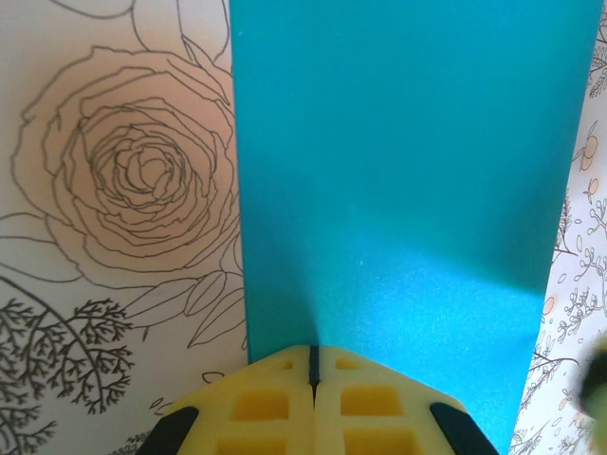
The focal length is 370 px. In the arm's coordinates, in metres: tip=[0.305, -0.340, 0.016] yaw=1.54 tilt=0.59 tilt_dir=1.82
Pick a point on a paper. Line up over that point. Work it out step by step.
Paper: pixel (408, 190)
Where the gripper would land: (310, 359)
Gap right in the picture ≈ 0.031 m
Gap up in the picture ≈ 0.041 m
Picture right, in the arm's axes = (cos(yaw), sin(yaw)) = (cos(1.54), sin(1.54)) = (0.031, 1.000)
Picture up, in the arm's axes = (-sin(yaw), cos(yaw)) = (-1.000, 0.031)
Move = gap right × picture right + gap up × picture up = 0.031 × (0.031, 1.000) + 0.041 × (-1.000, 0.031) = (-0.040, 0.032) m
New position = tip + move = (0.305, -0.340) + (-0.040, 0.032) = (0.265, -0.308) m
Distance to move = √((-0.040)² + 0.032²) = 0.051 m
Already lined up (within 0.02 m)? 0.051 ≥ 0.02, so no
